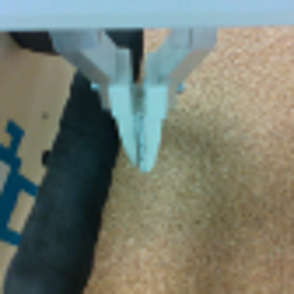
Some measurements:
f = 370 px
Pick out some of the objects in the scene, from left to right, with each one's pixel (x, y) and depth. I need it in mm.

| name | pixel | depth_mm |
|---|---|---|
| black foam tube | [29, 40] | 208 |
| wooden board | [33, 89] | 235 |
| black foam tube | [61, 232] | 140 |

